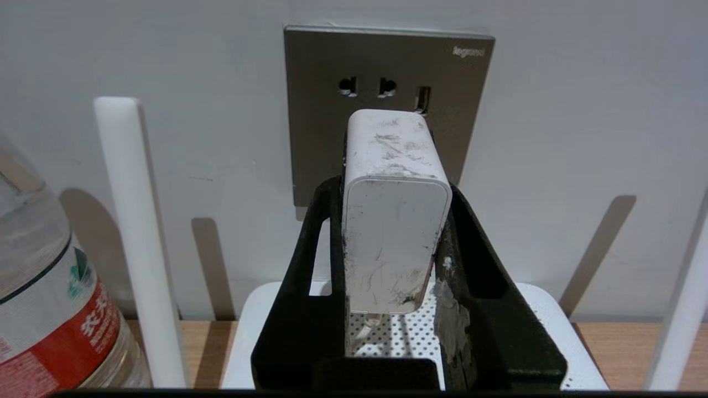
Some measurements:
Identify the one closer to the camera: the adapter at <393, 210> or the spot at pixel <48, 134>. adapter at <393, 210>
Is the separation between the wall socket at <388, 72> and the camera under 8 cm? No.
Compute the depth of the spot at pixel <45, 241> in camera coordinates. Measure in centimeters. 13.4
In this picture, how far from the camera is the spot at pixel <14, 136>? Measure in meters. 0.183
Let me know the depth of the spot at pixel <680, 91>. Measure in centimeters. 19.1
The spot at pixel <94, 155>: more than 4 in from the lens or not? Yes.
